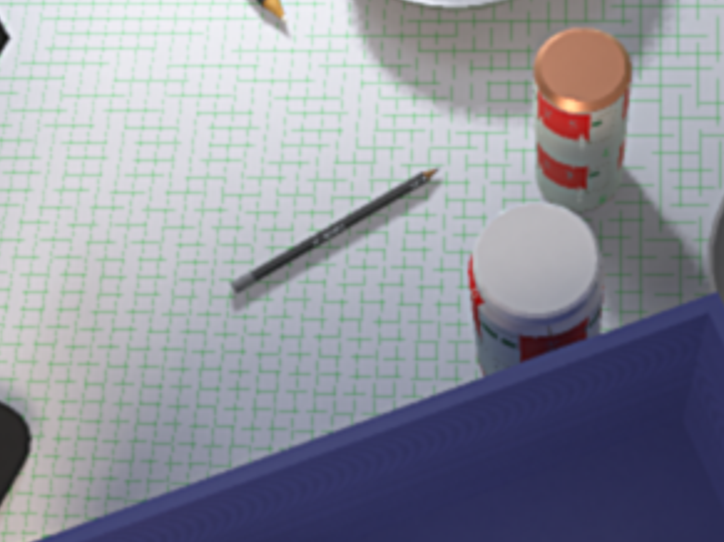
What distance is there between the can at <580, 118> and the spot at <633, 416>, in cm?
16.5 cm

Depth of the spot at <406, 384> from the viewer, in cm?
96.1 cm

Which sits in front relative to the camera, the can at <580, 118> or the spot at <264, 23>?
the can at <580, 118>

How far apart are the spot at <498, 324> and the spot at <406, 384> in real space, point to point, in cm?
13.1 cm

